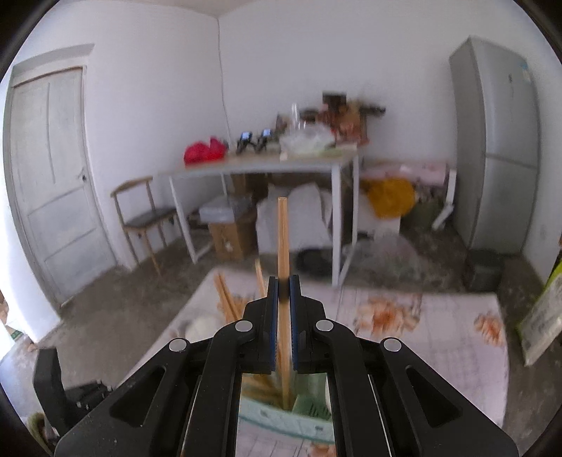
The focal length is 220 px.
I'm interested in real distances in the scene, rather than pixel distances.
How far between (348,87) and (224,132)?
1.491 meters

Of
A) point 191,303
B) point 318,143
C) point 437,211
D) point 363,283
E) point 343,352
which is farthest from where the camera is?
point 437,211

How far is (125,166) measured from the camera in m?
1.384

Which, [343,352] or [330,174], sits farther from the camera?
[330,174]

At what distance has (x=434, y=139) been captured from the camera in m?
1.451

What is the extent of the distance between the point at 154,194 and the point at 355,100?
1.930 metres

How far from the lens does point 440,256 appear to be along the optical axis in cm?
124.2

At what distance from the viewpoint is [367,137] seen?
172.9 centimetres

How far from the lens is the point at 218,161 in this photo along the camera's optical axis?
3.852ft

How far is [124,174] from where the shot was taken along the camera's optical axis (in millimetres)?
1386

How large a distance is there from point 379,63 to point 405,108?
1.553 ft

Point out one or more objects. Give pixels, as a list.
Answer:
- mint utensil holder [281, 418]
- wooden chopstick [282, 239]

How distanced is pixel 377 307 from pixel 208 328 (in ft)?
1.136

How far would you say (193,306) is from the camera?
44.9 centimetres

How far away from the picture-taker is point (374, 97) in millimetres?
1528

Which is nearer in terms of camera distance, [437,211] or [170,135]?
[437,211]

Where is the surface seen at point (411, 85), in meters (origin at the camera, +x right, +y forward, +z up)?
(1.082, 1.332, 1.265)

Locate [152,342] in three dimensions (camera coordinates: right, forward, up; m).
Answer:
(-0.696, 0.845, -0.575)
